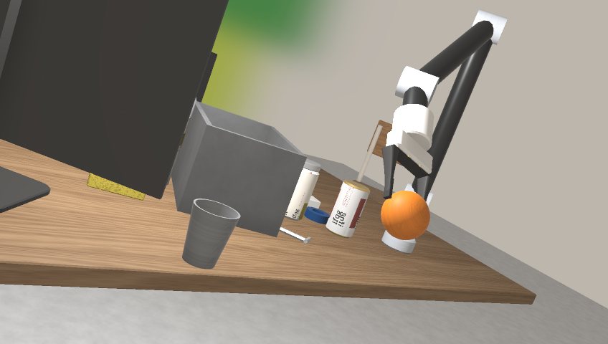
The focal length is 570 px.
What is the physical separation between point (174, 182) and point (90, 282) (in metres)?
0.481

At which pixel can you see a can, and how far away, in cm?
(348, 208), 127.5 cm

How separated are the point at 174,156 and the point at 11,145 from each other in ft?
1.482

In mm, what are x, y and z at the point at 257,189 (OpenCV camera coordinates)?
(-89, 33, 1071)

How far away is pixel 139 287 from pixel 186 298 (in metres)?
1.457

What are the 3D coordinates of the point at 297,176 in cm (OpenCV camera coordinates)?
(-1.2, 0.9, 108.6)

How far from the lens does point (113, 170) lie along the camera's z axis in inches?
31.53

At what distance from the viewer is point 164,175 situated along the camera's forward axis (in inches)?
31.41

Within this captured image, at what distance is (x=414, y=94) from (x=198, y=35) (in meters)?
0.444

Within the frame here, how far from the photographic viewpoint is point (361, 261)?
116.3 centimetres

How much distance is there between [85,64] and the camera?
2.559ft

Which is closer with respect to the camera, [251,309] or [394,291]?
[394,291]

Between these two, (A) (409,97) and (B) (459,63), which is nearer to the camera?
(A) (409,97)

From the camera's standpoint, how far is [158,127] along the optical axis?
0.788 m

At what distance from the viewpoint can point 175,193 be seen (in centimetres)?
112.8

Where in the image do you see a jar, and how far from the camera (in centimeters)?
(303,190), 125.9 centimeters

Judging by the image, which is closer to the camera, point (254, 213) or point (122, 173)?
point (122, 173)

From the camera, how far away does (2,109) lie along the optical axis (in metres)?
0.797

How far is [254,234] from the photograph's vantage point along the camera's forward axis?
107.3cm
